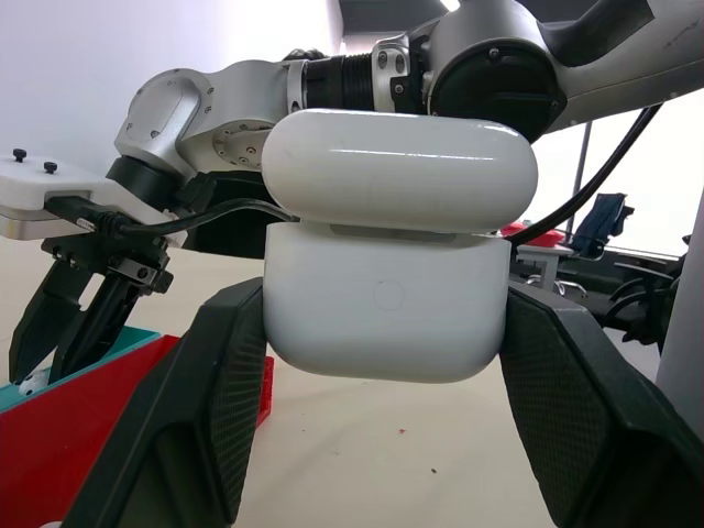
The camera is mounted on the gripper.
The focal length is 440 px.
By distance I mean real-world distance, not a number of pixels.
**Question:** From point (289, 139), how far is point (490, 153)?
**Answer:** around 4 cm

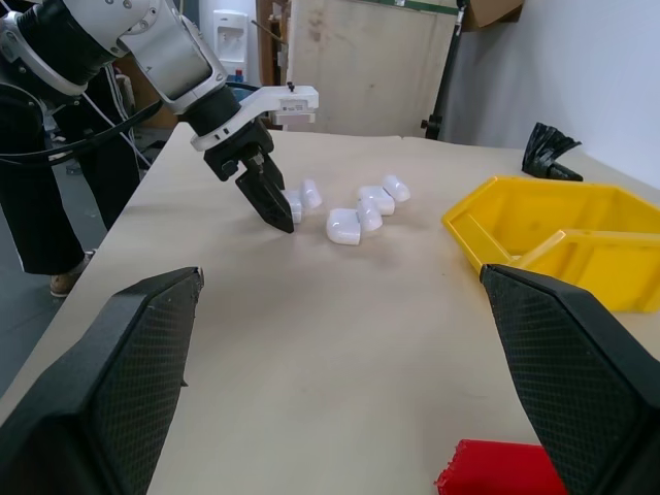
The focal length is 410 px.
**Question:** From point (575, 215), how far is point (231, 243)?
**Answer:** around 35 cm

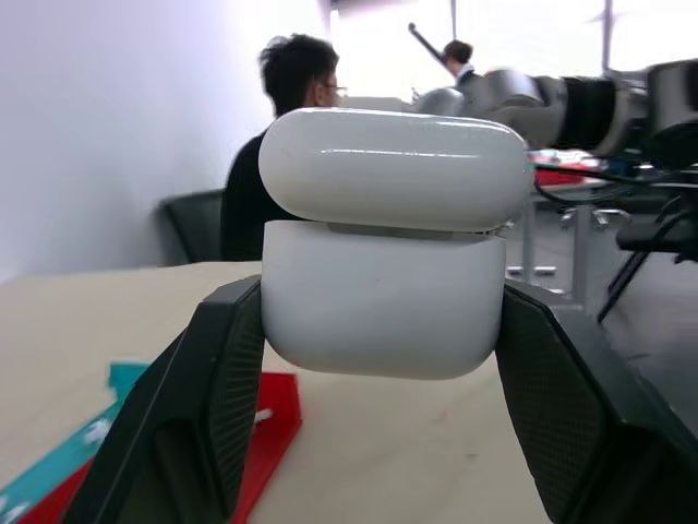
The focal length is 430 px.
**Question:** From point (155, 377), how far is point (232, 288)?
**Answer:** around 3 cm

